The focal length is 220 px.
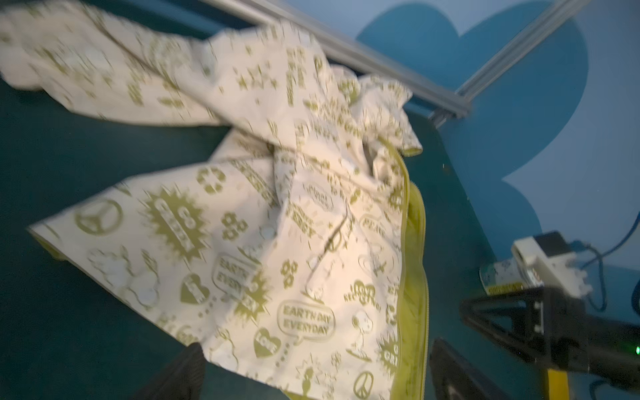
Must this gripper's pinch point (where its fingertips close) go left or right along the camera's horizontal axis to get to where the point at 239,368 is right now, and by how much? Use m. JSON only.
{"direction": "left", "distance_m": 0.069}

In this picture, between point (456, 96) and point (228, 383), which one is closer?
point (228, 383)

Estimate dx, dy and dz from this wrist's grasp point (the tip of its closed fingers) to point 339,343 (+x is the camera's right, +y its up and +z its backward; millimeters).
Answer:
(31, -84, -169)

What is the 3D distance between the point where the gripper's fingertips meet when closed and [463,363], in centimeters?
5.6

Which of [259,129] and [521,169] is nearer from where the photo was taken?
[259,129]

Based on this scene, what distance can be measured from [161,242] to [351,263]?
21.5cm

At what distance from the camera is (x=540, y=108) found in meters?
0.543

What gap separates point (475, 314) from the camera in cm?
25.5

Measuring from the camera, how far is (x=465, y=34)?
1.649 feet

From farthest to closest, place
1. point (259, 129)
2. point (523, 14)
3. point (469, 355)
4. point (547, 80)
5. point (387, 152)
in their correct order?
point (547, 80), point (523, 14), point (469, 355), point (387, 152), point (259, 129)

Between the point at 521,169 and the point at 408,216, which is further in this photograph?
the point at 521,169

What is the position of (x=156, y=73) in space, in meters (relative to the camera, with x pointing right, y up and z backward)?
(-0.184, 0.159, -0.261)

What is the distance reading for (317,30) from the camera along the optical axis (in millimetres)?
383

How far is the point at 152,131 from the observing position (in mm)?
263

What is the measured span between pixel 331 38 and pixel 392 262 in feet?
1.241

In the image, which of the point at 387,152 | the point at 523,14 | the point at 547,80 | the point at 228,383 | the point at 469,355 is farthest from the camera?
the point at 547,80

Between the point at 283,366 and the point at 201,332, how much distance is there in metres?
0.084

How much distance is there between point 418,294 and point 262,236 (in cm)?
27.4

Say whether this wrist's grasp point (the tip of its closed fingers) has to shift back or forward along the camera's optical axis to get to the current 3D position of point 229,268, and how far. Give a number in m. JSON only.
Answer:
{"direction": "forward", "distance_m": 0.131}

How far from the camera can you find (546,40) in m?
0.529

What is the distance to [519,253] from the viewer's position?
0.965ft

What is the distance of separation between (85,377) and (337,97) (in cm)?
40.4

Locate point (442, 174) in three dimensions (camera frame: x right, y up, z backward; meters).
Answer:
(0.358, 0.118, -0.623)

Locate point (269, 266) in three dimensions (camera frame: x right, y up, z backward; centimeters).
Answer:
(-4.6, -4.4, -22.6)

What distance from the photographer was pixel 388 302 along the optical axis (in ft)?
1.087

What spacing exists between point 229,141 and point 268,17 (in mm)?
204

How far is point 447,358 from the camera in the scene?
84mm
